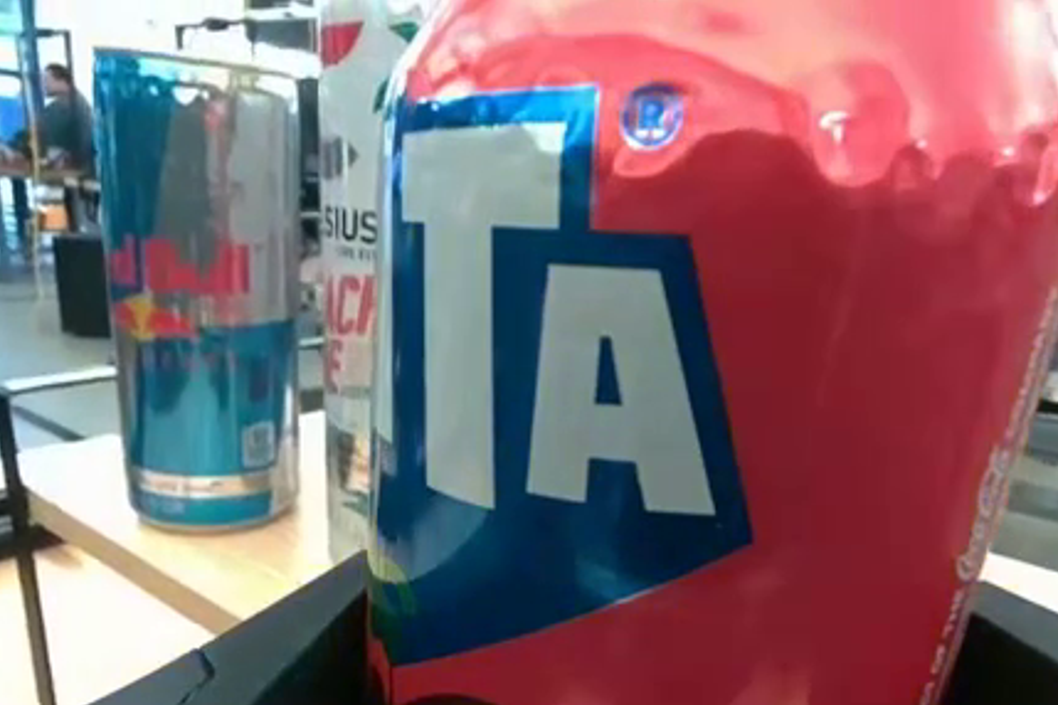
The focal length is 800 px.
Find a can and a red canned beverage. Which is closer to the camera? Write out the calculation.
Can: at (198, 156), depth ≈ 20.8 cm
Red canned beverage: at (741, 193), depth ≈ 5.2 cm
Depths: 5.2 < 20.8
Closer: red canned beverage
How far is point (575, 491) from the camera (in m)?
0.06
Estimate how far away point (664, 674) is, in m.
0.06
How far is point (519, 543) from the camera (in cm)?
6.4
